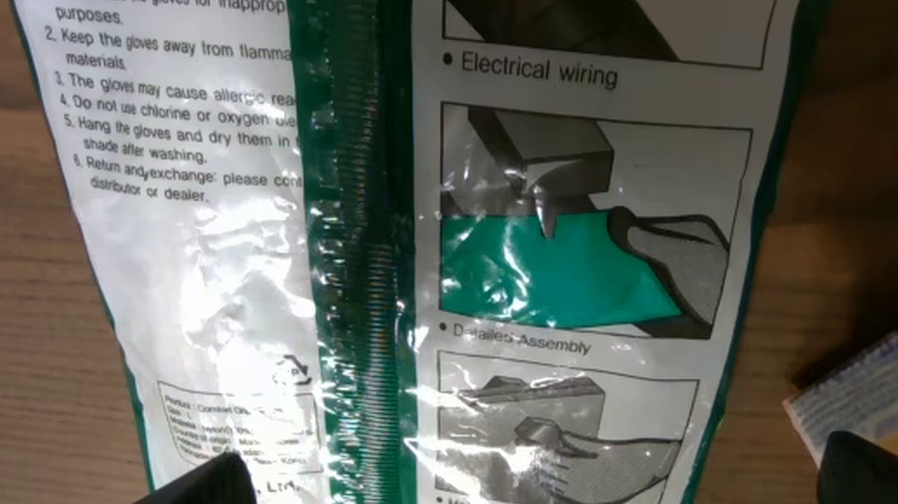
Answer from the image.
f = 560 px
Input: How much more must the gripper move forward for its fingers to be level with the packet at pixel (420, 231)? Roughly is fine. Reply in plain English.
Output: The axial distance from the jaws to the packet at pixel (420, 231) is 0.02 m.
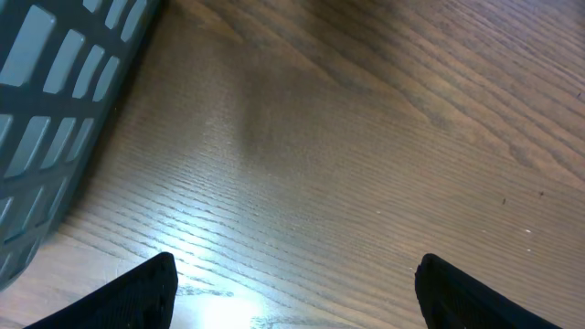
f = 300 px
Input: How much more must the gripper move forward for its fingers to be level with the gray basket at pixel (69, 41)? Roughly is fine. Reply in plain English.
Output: The axial distance from the jaws to the gray basket at pixel (69, 41) is 0.05 m.
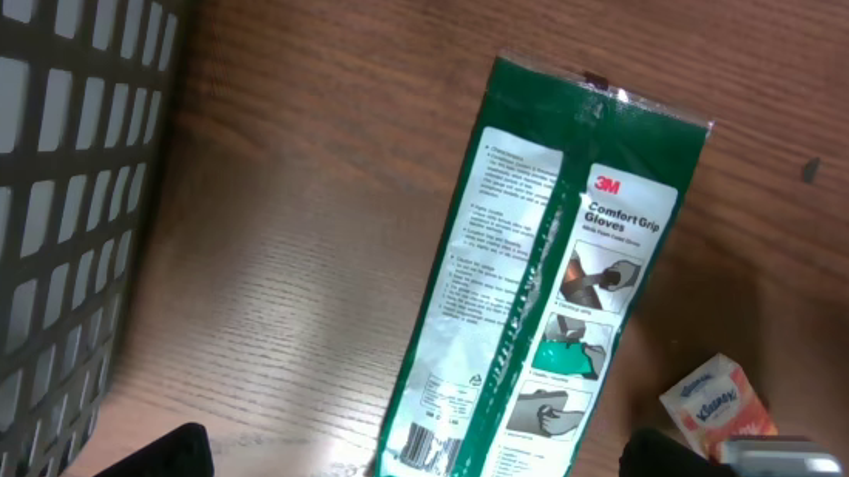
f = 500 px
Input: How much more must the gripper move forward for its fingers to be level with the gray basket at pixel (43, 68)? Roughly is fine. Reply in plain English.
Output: The axial distance from the jaws to the gray basket at pixel (43, 68) is 0.09 m.
